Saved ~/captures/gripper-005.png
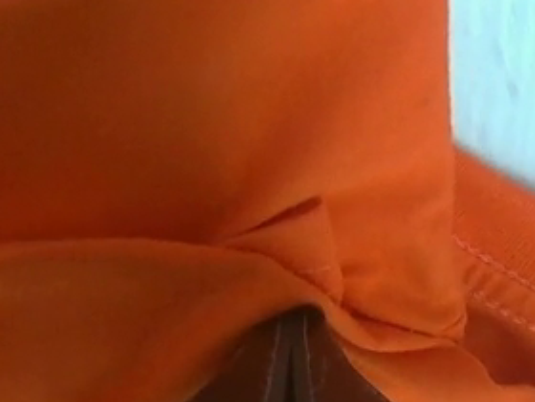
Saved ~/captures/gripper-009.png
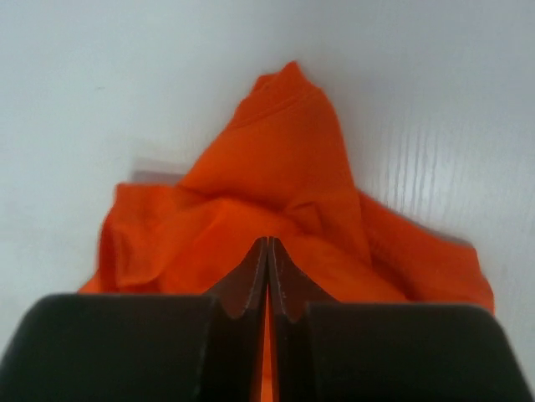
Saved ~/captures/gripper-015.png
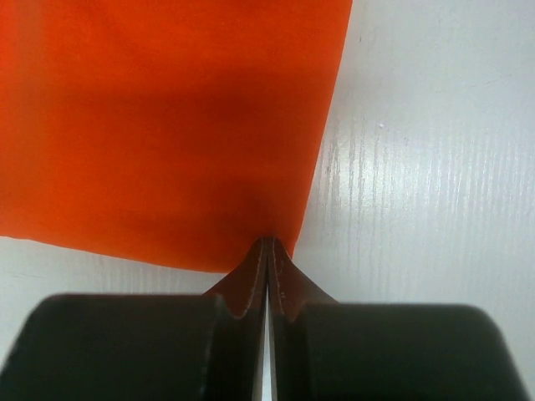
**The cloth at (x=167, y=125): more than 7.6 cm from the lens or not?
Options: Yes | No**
Yes

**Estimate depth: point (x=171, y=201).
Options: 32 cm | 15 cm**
15 cm

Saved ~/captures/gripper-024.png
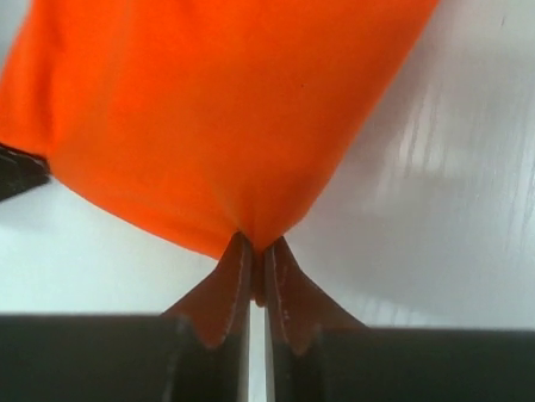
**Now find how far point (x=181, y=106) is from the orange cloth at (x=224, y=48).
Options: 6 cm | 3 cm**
3 cm

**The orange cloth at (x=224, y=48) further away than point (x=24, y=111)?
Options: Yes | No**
No

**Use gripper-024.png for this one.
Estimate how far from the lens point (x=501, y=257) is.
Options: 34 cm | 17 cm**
17 cm

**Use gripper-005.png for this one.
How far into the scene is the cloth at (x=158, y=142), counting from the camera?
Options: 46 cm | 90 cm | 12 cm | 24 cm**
12 cm

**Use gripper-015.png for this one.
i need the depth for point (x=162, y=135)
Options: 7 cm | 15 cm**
15 cm

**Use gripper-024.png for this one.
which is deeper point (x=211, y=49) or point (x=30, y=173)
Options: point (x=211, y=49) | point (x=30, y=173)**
point (x=30, y=173)

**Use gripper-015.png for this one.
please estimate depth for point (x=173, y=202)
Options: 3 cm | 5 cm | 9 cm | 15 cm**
15 cm

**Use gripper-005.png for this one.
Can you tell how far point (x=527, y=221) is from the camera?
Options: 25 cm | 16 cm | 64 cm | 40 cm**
16 cm

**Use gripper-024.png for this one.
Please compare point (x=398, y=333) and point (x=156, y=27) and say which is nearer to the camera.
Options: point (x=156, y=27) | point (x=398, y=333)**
point (x=398, y=333)

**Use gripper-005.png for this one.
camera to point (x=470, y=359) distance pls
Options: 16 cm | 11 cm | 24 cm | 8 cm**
16 cm

